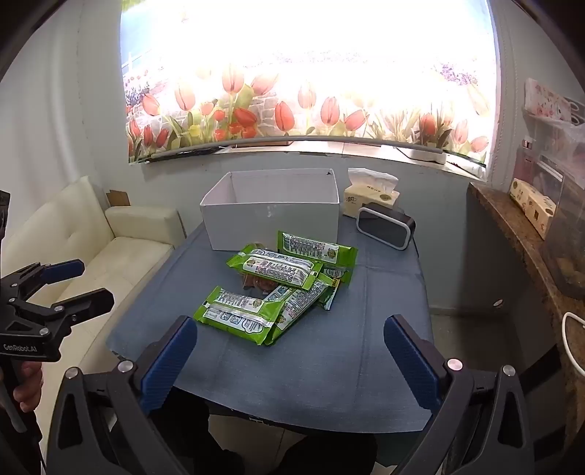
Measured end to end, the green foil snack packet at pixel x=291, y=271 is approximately 0.152 meters.
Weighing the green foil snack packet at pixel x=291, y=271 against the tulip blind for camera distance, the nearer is the green foil snack packet.
